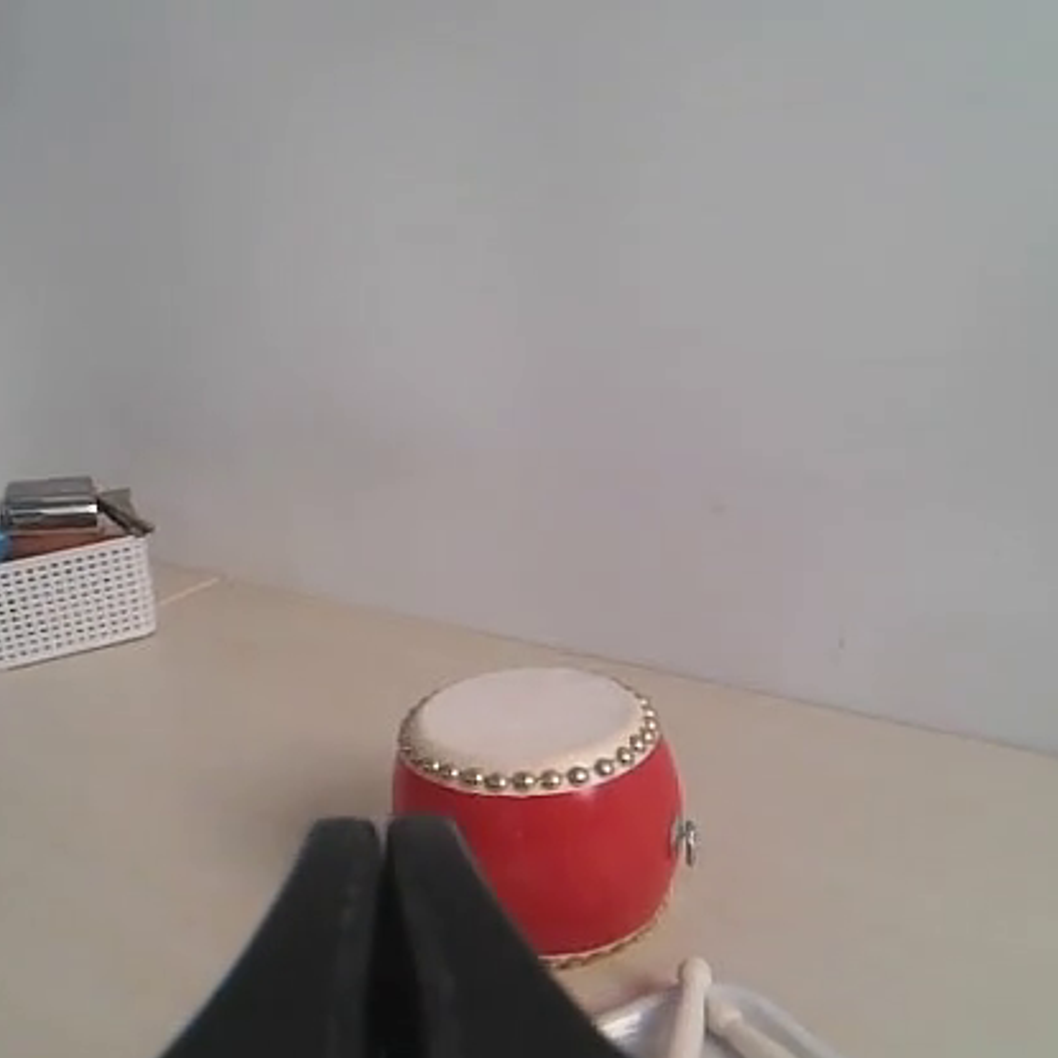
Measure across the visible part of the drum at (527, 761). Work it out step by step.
Physical size ≈ 14.4 cm
Opposite edges: (451, 686), (667, 899)
Size in pixels = √((667 − 451)² + (899 − 686)²) = 303 px
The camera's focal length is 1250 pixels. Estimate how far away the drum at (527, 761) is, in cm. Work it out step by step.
Distance from the camera = focal length × physical size ÷ size in pixels = 1250 × 14.4 ÷ 303 = 59.4 cm
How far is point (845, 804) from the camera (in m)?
0.69
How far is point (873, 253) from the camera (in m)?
0.68
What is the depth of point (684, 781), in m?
0.73
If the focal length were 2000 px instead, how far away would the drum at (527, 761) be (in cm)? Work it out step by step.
Distance from the camera = focal length × physical size ÷ size in pixels = 2000 × 14.4 ÷ 303 = 95.0 cm
